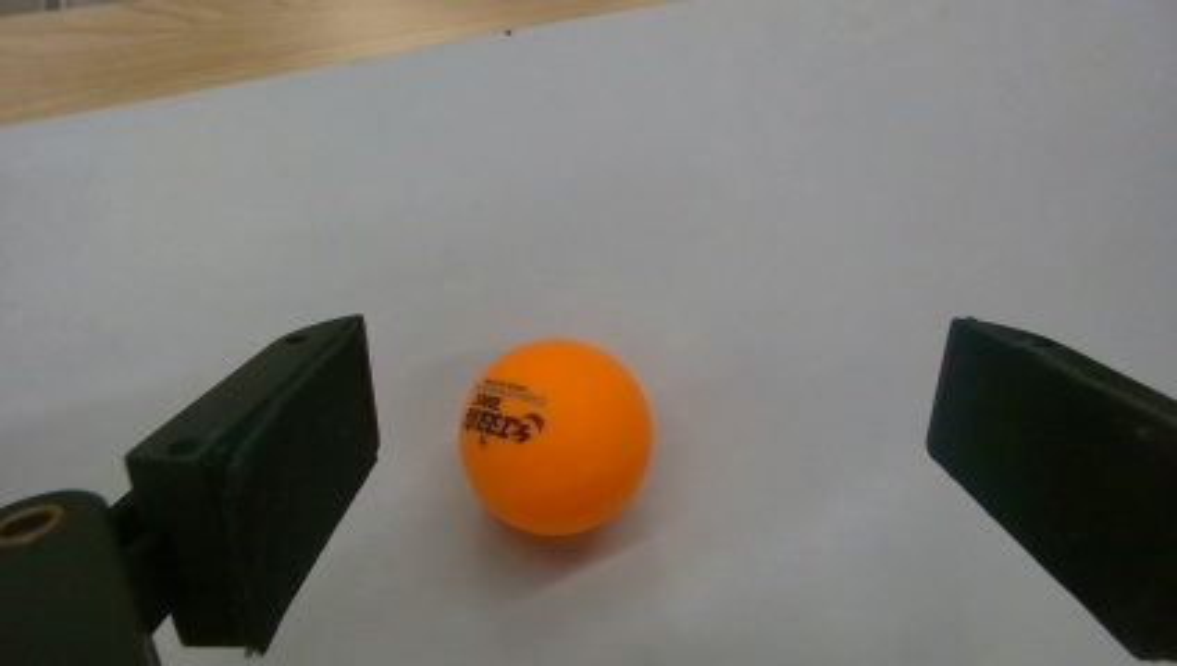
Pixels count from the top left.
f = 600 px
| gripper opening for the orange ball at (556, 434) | 1.5 inches |
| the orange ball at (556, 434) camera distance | 4.3 inches |
